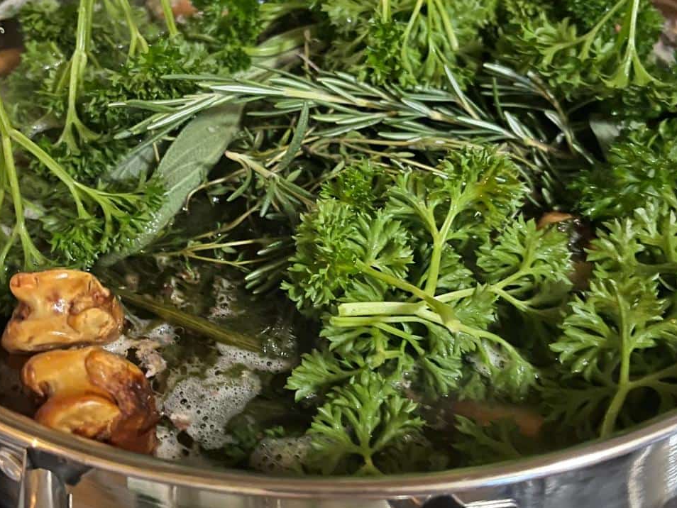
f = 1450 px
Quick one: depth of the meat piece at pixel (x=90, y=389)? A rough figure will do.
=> Roughly 18 inches from the viewpoint.
